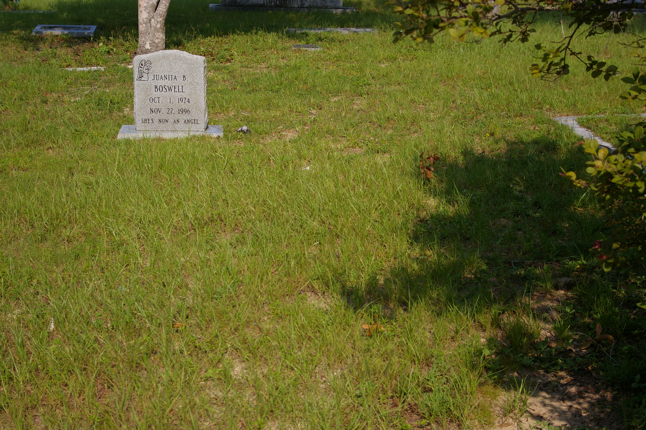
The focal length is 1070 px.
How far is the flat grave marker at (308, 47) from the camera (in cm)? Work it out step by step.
Edge pixels: (292, 46), (321, 47)
Real size across the view ≈ 31.8 cm
Apparent size = √((321 − 292)² + (47 − 46)²) = 29 px
Depth = focal length × real size ÷ apparent size = 1070 × 31.8 ÷ 29 = 1173.3 cm
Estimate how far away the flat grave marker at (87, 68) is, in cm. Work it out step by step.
Edge pixels: (65, 69), (104, 68)
Real size across the view ≈ 37.1 cm
Apparent size = √((104 − 65)² + (69 − 68)²) = 39 px
Depth = focal length × real size ÷ apparent size = 1070 × 37.1 ÷ 39 = 1017.9 cm
